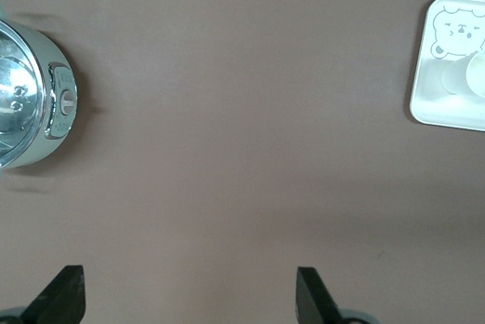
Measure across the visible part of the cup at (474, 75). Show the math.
Real size ≈ 6.4 cm
Edges: (474, 53), (474, 95)
Apparent size = 95 − 53 = 42 px
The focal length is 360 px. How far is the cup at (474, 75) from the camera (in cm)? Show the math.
Depth = focal length × real size / apparent size = 360 × 6.4 / 42 = 54.9 cm
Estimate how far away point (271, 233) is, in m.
0.68
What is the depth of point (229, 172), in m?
0.67
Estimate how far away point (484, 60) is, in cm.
55.8
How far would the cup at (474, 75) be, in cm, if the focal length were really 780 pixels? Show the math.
Depth = focal length × real size / apparent size = 780 × 6.4 / 42 = 118.9 cm
